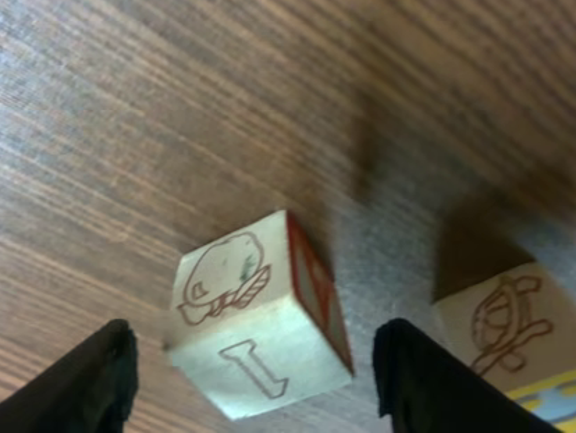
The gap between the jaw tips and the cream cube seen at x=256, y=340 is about 6 mm.
